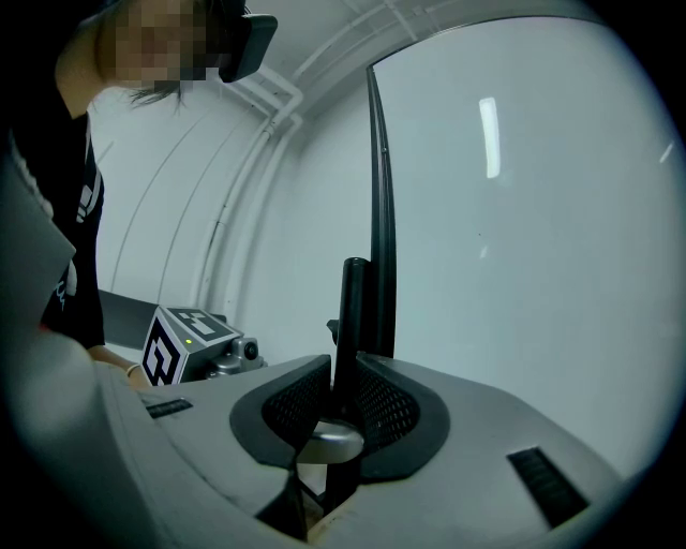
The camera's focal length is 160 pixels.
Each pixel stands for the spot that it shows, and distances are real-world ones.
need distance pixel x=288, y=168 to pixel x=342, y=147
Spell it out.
Five hundred ninety-four millimetres

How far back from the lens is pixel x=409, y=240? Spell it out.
Five hundred twenty-one millimetres

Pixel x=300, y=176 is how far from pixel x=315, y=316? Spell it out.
One thousand one hundred forty-five millimetres

